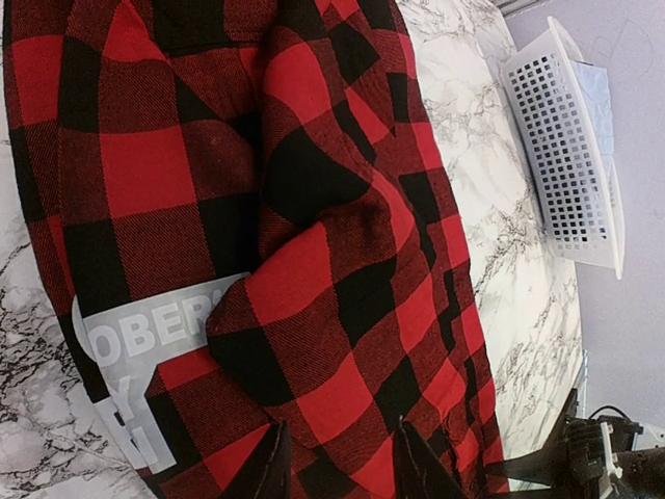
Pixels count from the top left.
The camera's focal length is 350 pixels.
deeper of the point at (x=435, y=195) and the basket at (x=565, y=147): the basket at (x=565, y=147)
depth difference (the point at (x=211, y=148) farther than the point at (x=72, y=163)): 40 millimetres
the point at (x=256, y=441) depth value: 149 millimetres
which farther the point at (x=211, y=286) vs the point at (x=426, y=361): the point at (x=426, y=361)
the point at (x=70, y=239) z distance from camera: 105 millimetres
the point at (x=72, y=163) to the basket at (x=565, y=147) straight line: 464 millimetres
